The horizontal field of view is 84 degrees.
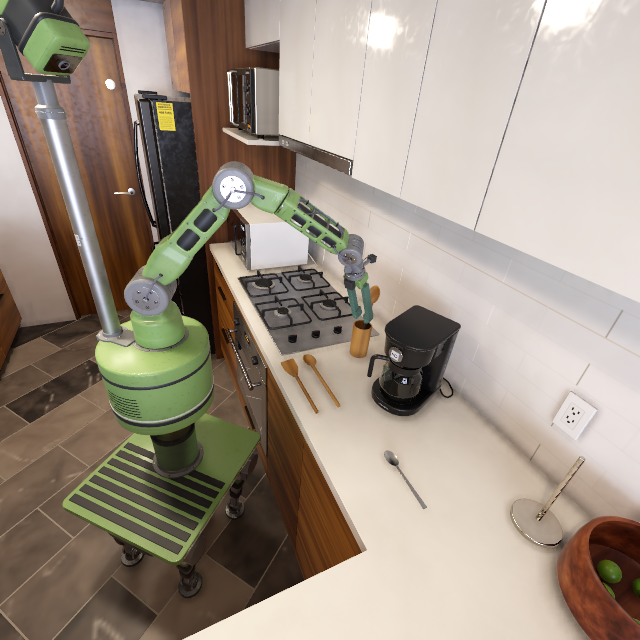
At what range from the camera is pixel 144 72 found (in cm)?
248.4

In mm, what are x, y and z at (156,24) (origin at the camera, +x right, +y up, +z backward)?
(-1095, 1979, -2384)

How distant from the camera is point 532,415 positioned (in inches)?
40.78

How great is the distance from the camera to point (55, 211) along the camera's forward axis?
271.6cm

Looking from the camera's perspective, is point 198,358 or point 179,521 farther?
point 179,521

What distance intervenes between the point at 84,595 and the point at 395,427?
4.942 ft

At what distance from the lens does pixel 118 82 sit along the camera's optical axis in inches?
97.91

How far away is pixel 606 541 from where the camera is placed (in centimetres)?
83.6

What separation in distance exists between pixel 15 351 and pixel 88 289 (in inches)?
27.72

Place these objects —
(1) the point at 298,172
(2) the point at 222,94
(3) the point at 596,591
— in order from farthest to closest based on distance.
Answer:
(1) the point at 298,172 > (2) the point at 222,94 > (3) the point at 596,591

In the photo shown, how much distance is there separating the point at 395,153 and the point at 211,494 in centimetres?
132.8

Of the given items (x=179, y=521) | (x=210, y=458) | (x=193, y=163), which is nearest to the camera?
(x=179, y=521)

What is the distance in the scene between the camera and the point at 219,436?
1.590 meters

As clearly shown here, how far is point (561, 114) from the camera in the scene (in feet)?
1.818

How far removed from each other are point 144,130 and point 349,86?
1372mm

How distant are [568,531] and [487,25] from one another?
113.7cm

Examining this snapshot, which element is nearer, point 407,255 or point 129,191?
point 407,255

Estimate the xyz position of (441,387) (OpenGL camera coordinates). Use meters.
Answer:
(0.449, -0.249, -1.314)

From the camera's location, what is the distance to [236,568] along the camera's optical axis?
1611 mm

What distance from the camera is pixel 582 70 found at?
519 millimetres

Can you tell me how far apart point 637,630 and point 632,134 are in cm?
81.4

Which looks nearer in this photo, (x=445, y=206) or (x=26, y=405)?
(x=445, y=206)

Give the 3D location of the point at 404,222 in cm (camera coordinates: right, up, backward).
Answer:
(33.6, 38.8, -141.5)
